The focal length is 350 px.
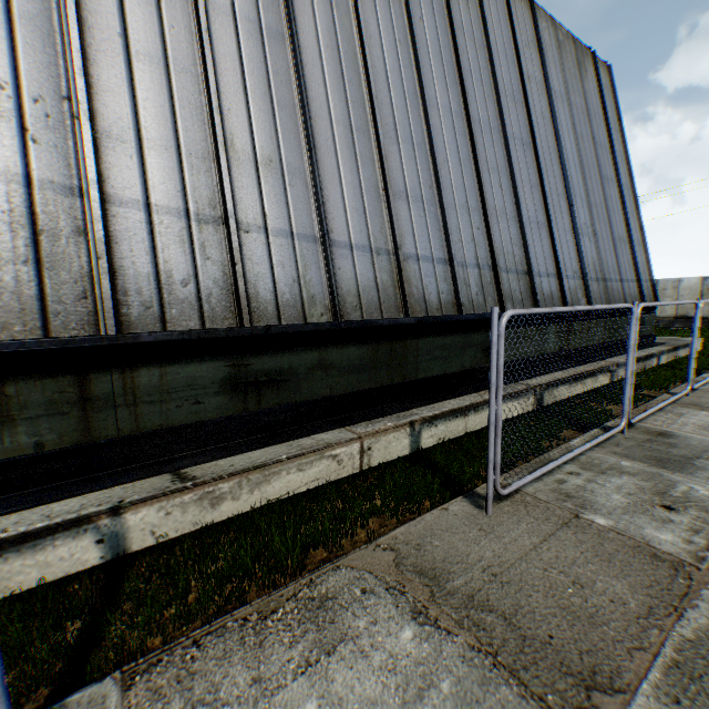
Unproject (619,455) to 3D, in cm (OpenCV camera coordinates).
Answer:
(386, 148, 516)

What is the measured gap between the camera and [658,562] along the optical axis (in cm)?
307

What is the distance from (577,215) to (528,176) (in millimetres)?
2613

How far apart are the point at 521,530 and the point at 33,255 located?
18.3ft

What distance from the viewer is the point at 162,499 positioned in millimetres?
3490

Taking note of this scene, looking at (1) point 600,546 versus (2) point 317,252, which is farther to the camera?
(2) point 317,252

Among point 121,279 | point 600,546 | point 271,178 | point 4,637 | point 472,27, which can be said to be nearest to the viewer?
point 4,637

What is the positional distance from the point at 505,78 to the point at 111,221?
10.4 metres

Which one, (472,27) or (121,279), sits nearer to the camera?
(121,279)

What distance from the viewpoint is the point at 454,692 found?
2.09 meters

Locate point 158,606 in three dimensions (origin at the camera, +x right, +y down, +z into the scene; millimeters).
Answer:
(-1562, 2013, 2832)

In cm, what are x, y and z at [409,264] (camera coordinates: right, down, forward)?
(100, -165, 647)

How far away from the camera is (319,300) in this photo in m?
5.31

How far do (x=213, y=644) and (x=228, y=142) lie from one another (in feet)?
18.0

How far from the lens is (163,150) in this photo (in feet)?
14.3

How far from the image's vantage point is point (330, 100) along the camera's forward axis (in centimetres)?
594

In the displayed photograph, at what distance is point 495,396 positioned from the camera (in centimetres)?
372

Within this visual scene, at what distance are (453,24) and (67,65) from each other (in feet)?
26.7

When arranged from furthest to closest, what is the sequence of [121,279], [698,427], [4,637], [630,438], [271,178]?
1. [698,427]
2. [630,438]
3. [271,178]
4. [121,279]
5. [4,637]

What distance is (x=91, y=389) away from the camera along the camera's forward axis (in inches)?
147

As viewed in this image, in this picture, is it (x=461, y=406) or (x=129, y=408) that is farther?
(x=461, y=406)

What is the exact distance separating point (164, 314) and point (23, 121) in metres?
2.30

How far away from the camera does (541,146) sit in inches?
394
